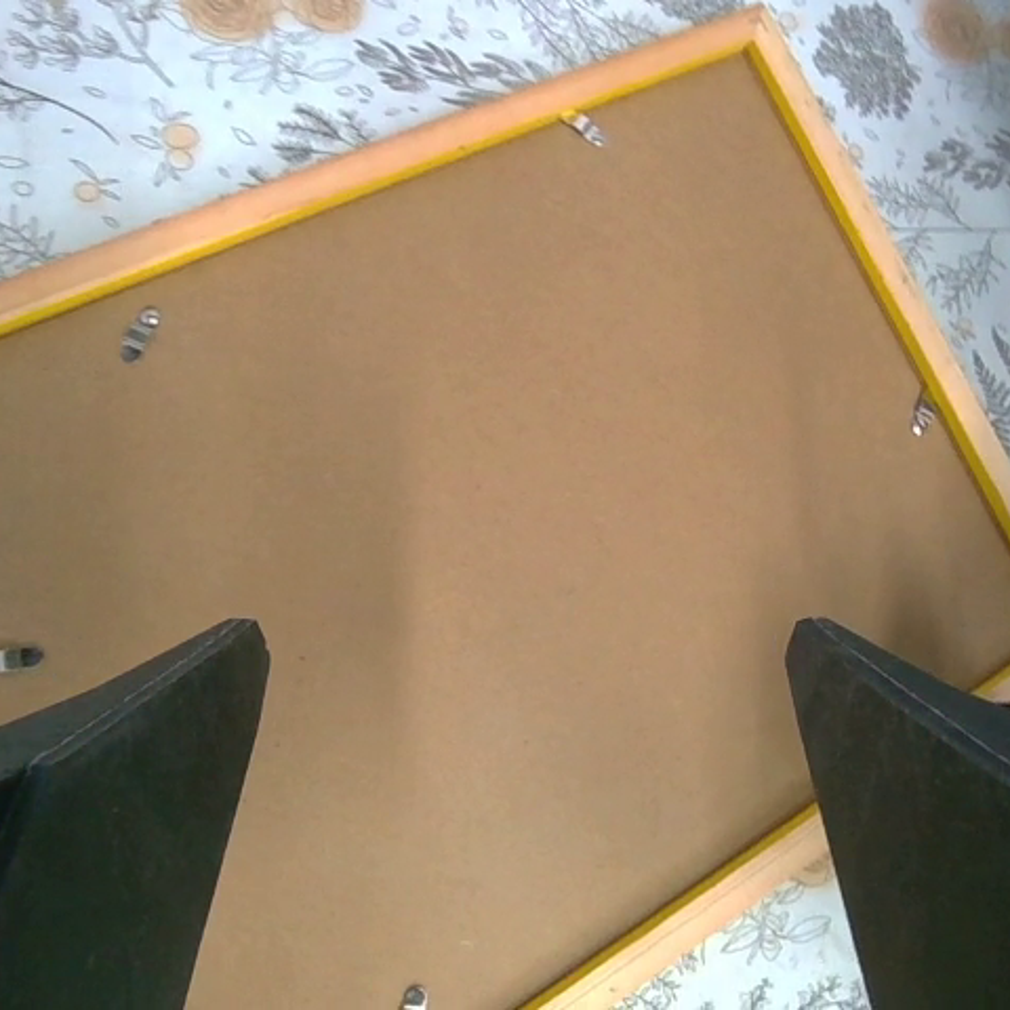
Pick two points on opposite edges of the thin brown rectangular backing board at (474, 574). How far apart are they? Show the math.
True size ≈ 31.2 cm
Endpoints: (270, 230), (668, 901)
Size in the image = √((668 − 270)² + (901 − 230)²) = 780 px
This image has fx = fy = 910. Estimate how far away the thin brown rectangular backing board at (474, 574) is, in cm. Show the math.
Distance = focal length × true size ÷ size in the image = 910 × 31.2 ÷ 780 = 36.4 cm
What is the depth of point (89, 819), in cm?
9.0
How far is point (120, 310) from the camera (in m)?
0.341
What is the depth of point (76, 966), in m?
0.088
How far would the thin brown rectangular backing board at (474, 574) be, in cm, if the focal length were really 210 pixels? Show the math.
Distance = focal length × true size ÷ size in the image = 210 × 31.2 ÷ 780 = 8.4 cm
